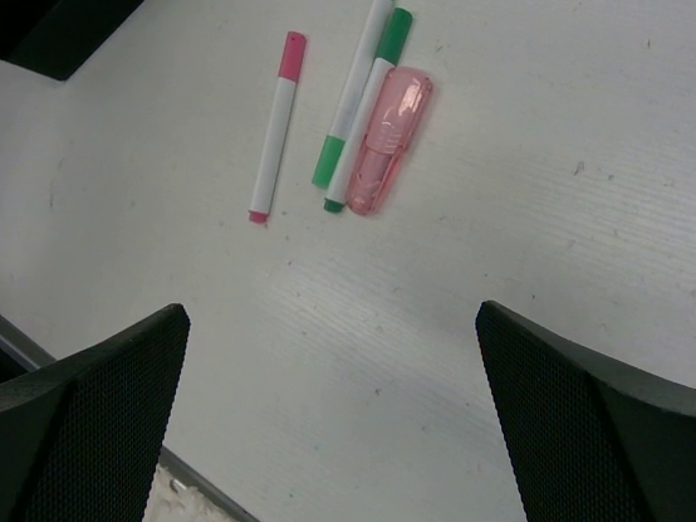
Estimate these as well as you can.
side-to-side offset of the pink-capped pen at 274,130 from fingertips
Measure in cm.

3.8 cm left.

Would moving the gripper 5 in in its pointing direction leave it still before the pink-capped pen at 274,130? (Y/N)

Y.

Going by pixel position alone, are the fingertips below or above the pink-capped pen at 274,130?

Below.

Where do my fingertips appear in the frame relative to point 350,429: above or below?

Above.

